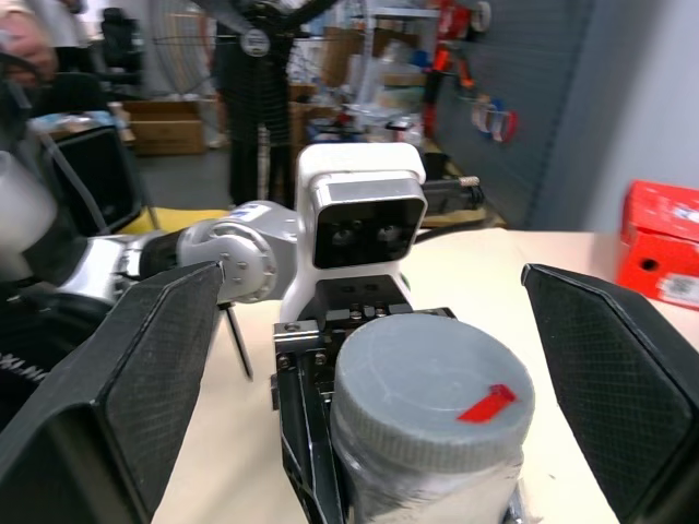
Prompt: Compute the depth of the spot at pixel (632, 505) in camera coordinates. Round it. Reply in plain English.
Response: The z-distance from the camera to the spot at pixel (632, 505) is 7 cm.

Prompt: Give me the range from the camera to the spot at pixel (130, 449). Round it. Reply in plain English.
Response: Along the camera's viewing axis, the spot at pixel (130, 449) is 6 cm out.

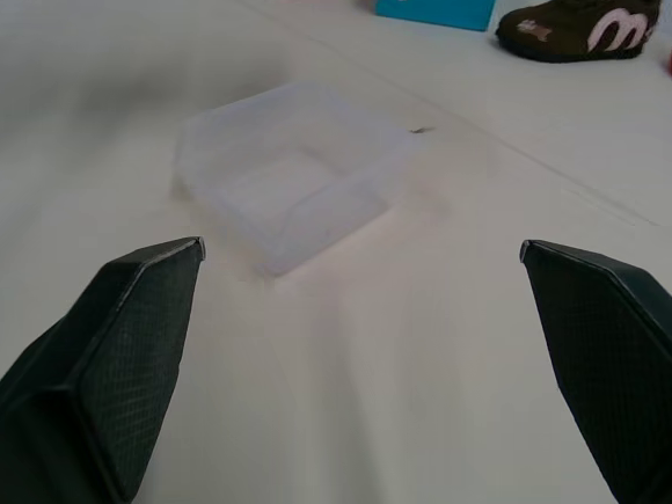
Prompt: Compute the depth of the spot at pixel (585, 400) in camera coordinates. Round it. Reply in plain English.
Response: The z-distance from the camera to the spot at pixel (585, 400) is 8 cm.

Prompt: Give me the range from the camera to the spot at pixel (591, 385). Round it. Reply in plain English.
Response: Along the camera's viewing axis, the spot at pixel (591, 385) is 7 cm out.

